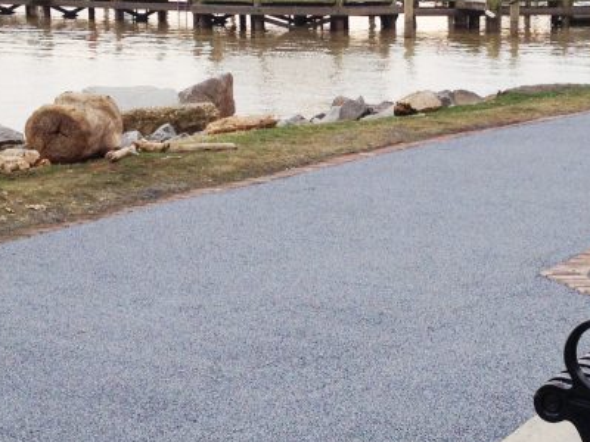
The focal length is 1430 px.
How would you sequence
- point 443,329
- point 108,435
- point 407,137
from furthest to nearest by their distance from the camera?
1. point 407,137
2. point 443,329
3. point 108,435

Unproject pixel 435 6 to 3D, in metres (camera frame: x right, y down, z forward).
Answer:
(5.32, -8.08, 54.08)

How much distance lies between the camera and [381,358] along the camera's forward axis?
19.2ft

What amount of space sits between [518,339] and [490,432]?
124 cm

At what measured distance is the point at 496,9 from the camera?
50807 millimetres

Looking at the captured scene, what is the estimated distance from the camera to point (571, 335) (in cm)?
348

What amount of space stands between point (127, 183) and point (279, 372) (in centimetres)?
487

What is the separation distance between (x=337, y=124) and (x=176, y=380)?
8665 millimetres

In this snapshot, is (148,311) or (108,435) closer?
(108,435)

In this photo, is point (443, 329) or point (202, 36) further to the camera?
point (202, 36)

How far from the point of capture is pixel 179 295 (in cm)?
705

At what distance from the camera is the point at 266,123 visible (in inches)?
629

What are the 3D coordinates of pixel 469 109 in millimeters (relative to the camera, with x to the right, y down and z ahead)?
(1837, -1170, 15009)

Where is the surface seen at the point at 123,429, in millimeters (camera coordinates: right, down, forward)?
(-598, 730, 5052)

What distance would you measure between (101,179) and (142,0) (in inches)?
1868

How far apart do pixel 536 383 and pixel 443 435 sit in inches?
27.2

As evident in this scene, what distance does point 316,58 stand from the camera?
41.4 metres

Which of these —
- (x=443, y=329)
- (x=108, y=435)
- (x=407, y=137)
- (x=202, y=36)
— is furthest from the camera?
(x=202, y=36)

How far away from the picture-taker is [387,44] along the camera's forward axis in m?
47.4

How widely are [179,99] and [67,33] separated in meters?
34.8

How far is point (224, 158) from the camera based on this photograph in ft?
37.2

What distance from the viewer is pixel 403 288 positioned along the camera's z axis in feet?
23.3
